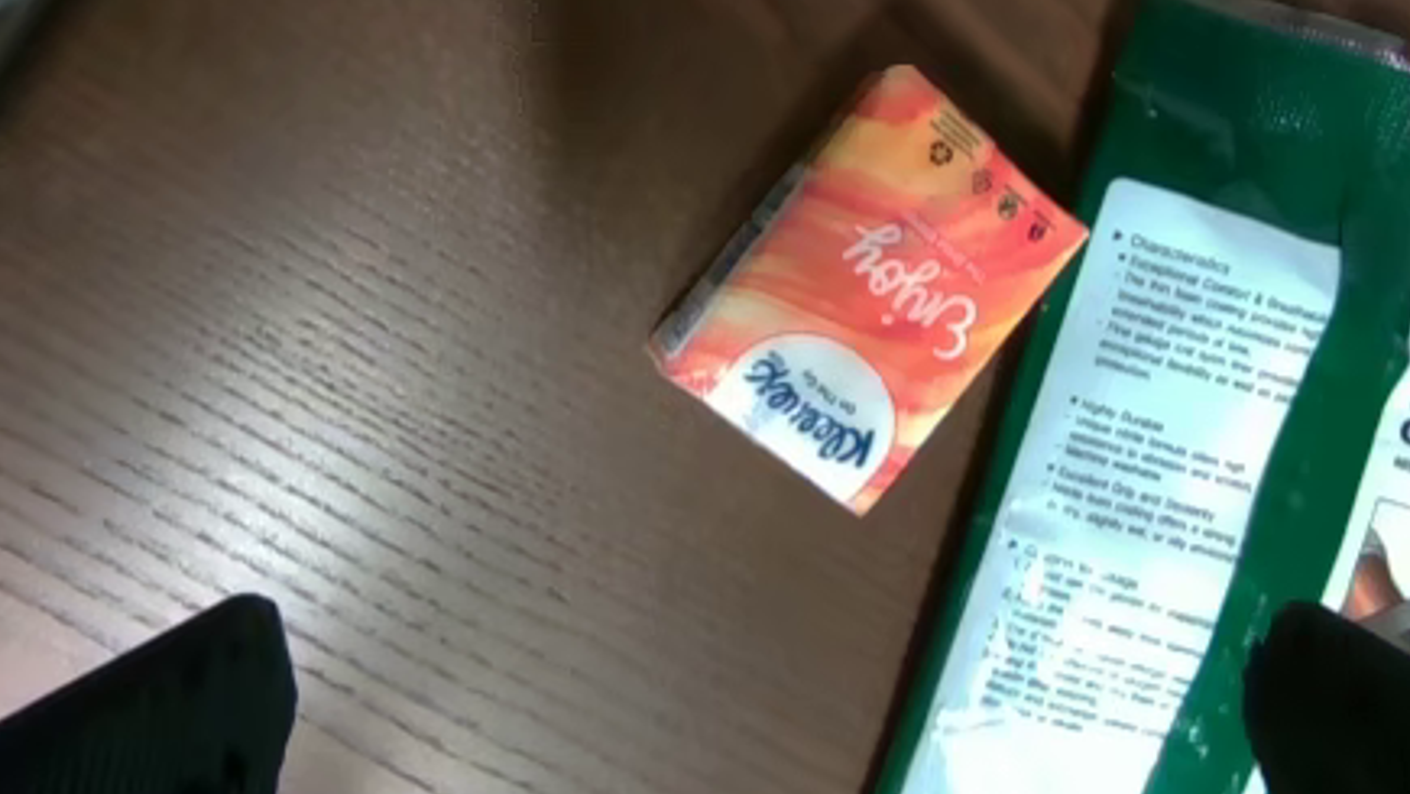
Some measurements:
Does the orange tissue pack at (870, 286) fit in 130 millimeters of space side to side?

Yes

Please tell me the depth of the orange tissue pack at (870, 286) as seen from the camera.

~0.202 meters

